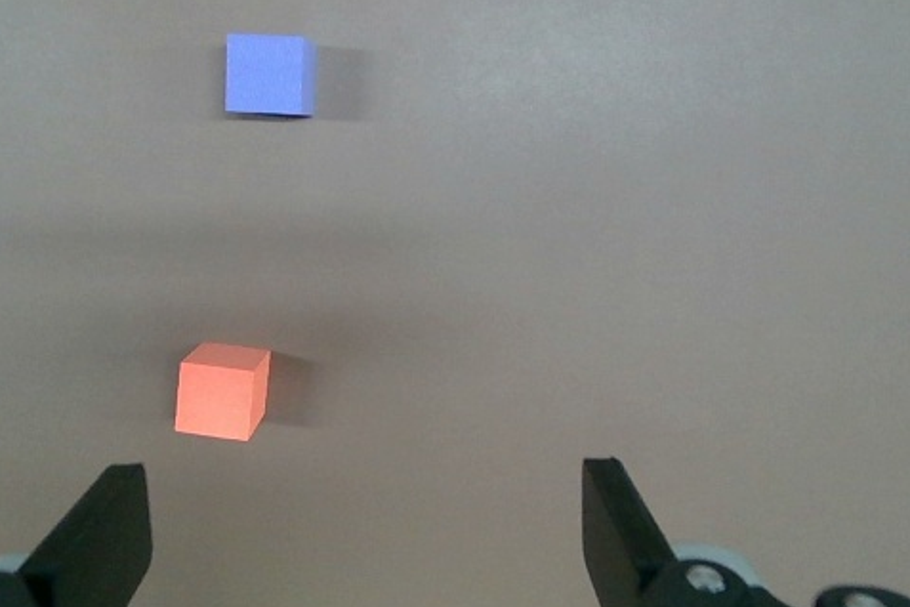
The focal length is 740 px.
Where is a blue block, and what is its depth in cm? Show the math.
Position in the image: (271, 69)
Endpoints: (226, 75), (315, 75)
Span in the image = 315 - 226 = 89 px
Real span ~ 6.9 cm
Depth = focal length * real span / span in the image = 740 * 6.9 / 89 = 57.4 cm
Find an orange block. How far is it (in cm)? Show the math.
Position in the image: (222, 382)
Endpoints: (216, 435), (228, 346)
Span in the image = sqrt((228 - 216)**2 + (435 - 346)**2) = 90 px
Real span ~ 7.5 cm
Depth = focal length * real span / span in the image = 740 * 7.5 / 90 = 61.7 cm
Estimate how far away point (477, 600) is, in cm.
68.5
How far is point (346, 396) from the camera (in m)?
0.67
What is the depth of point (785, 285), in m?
0.64
